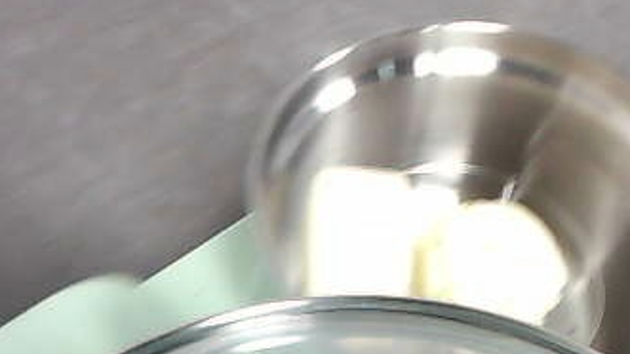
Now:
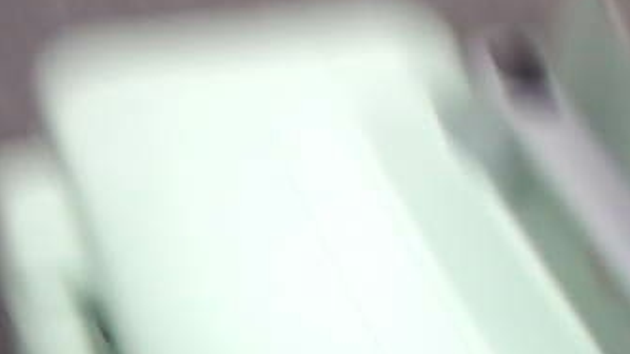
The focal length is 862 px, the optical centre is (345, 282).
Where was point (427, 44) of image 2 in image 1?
[106, 287]
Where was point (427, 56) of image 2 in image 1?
[109, 305]
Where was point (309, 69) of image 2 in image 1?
out of view
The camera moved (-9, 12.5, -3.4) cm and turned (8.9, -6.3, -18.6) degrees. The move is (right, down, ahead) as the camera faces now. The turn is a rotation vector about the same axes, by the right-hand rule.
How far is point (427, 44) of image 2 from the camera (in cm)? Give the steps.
Match in image 1: (106, 287)
Lens distortion: small
Corrected for the turn = (106, 287) rotated by (-8.9, 6.3, 18.6) degrees = (192, 358)
Parallax in y = 358 - 44 = 314 px
Pixels from centre = 358 - 282 = 76 px
Depth = (focal length * move down - pixels from centre * move ahead) / parallax = (862 * 12.5 - 76 * (-3.4)) / 314 = (10775 - (-258.4)) / 314 = 11033.4 / 314 = 35.1 cm
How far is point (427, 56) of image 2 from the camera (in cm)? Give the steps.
Match in image 1: (109, 305)
Lens distortion: small
Corrected for the turn = (109, 305) rotated by (-8.9, 6.3, 18.6) degrees = (189, 375)
Parallax in y = 375 - 56 = 319 px
Pixels from centre = 375 - 282 = 93 px
Depth = (focal length * move down - pixels from centre * move ahead) / parallax = (862 * 12.5 - 93 * (-3.4)) / 319 = (10775 - (-316.2)) / 319 = 11091.2 / 319 = 34.8 cm
